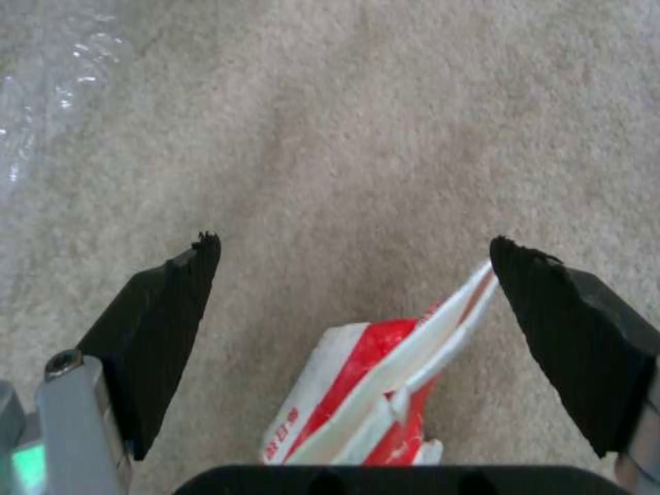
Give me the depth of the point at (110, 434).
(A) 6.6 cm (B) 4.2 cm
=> A
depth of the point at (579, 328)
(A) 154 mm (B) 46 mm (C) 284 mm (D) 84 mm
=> D
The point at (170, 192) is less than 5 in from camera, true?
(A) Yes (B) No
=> B
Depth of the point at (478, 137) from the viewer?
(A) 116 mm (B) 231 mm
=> B
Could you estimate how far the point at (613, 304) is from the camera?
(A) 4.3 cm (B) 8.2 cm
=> B
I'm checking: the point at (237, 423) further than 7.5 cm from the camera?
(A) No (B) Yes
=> B
